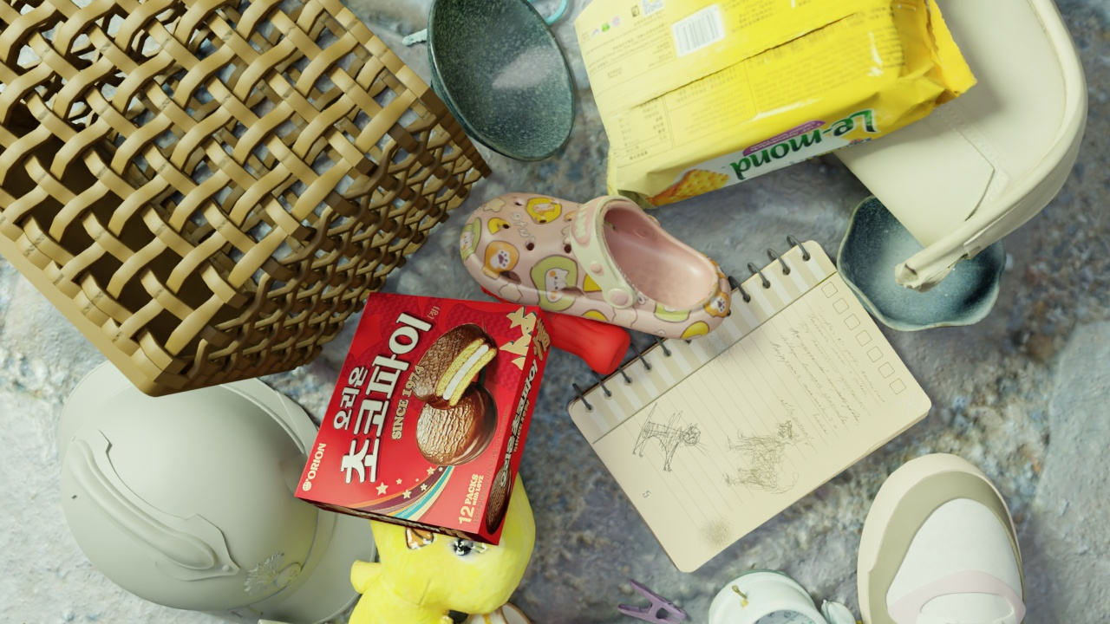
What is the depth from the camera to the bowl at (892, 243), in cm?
56.4
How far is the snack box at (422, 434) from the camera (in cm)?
53.7
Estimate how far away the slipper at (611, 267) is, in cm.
55.4
